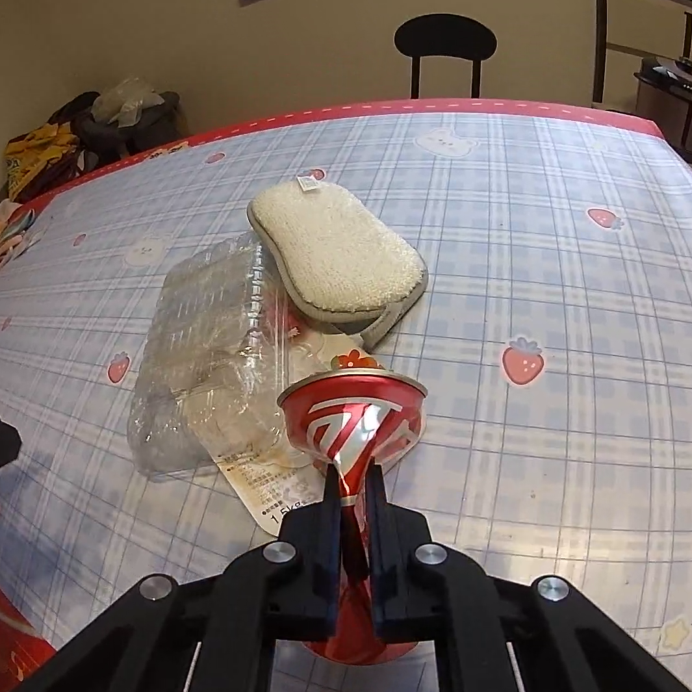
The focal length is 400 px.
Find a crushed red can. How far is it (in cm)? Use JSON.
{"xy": [355, 418], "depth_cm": 11.9}
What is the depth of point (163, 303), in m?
0.280
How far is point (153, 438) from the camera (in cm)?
22.9
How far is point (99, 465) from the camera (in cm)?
24.6
